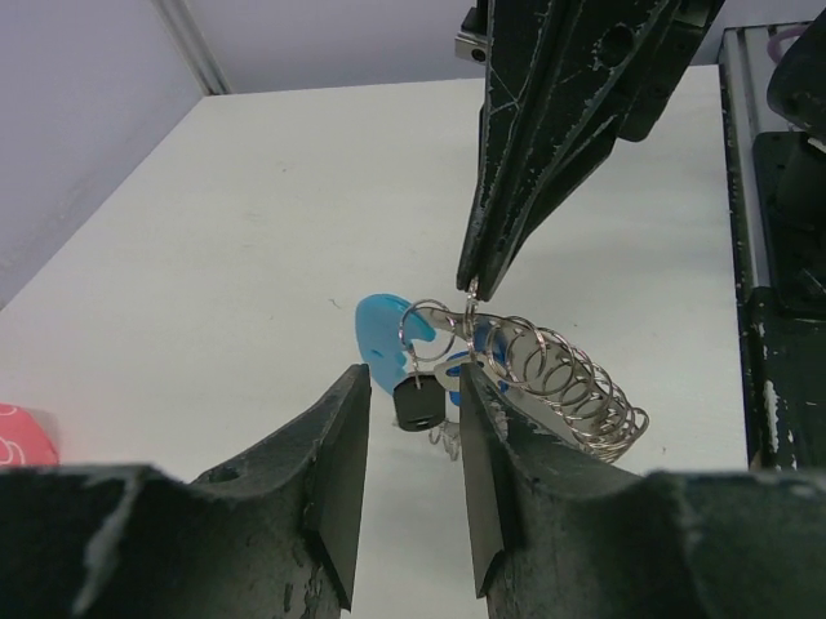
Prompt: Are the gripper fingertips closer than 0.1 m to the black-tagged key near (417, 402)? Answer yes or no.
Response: Yes.

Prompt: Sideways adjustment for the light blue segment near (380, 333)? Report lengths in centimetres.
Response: 1.4 cm to the left.

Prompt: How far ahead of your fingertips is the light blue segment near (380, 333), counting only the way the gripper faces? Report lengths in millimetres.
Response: Approx. 42 mm.

